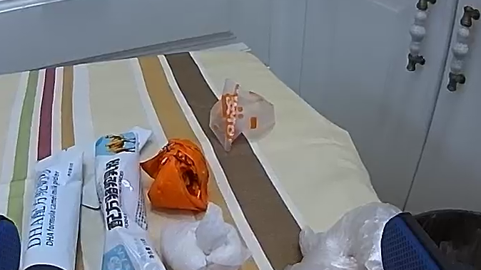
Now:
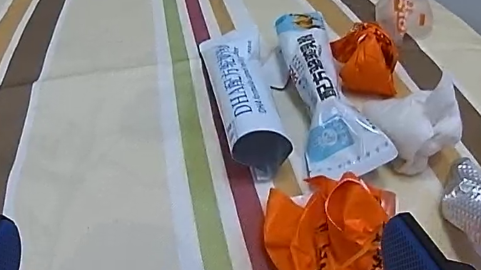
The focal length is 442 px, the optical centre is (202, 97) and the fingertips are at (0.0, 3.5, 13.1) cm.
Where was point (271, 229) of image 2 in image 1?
out of view
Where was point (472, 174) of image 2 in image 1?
out of view
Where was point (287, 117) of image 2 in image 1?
[93, 239]
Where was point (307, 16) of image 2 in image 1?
[121, 138]
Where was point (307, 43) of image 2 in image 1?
[111, 169]
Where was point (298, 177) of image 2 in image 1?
out of view
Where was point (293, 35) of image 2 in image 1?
[104, 159]
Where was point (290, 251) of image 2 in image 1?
out of view
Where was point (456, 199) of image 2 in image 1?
out of view
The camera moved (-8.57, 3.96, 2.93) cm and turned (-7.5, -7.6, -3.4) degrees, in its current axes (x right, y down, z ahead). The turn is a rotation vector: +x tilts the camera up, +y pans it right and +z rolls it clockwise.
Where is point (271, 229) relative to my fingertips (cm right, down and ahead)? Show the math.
Same point in image 1: out of view, so can't triangulate
Depth ~ 17.4 cm
Right of the camera ~ 2.8 cm
Down from the camera ~ 5.4 cm
From the fingertips = (right, down, depth) - fingertips = (2.8, 5.4, 17.4) - (0.0, 3.5, 13.1) = (2.8, 1.9, 4.3) cm
Between the fingers? no
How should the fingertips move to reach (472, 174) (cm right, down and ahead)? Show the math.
Same point in image 1: out of view, so can't triangulate
Depth ~ 19.1 cm
Right of the camera ~ 13.7 cm
Down from the camera ~ 4.0 cm
From the fingertips = (right, down, depth) - fingertips = (13.7, 4.0, 19.1) - (0.0, 3.5, 13.1) = (13.7, 0.5, 6.0) cm
Between the fingers? no
